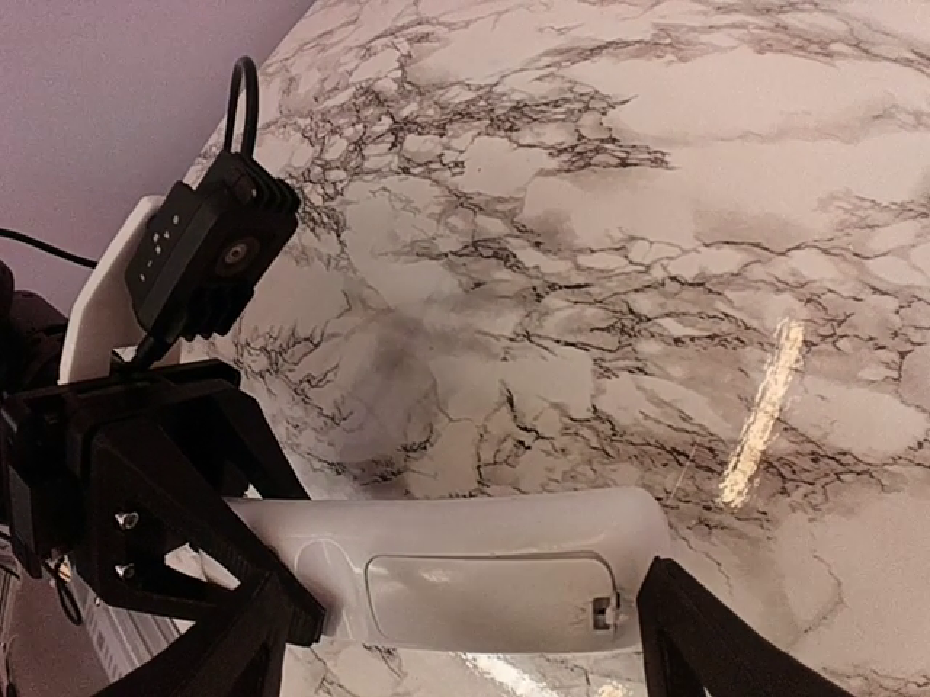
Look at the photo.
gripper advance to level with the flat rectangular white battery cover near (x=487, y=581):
0.01 meters
